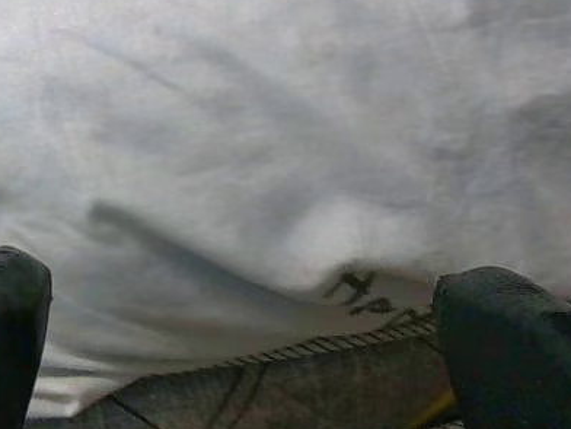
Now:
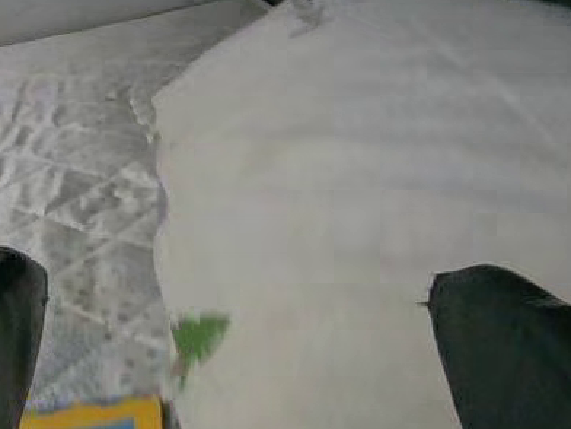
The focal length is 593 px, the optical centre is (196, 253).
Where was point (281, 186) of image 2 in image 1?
out of view
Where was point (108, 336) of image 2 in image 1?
out of view
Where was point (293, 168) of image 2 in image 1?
out of view
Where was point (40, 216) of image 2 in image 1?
out of view
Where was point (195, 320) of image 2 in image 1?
out of view
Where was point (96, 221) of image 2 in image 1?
out of view
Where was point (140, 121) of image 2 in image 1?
out of view
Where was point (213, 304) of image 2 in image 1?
out of view
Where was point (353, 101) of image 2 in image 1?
out of view
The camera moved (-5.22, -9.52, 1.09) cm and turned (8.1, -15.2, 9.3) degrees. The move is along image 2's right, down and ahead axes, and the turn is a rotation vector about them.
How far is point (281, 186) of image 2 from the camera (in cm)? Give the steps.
Match in image 1: out of view, so can't triangulate
Depth: about 28.6 cm
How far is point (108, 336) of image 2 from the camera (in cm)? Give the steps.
Match in image 1: out of view, so can't triangulate
Depth: about 43.6 cm
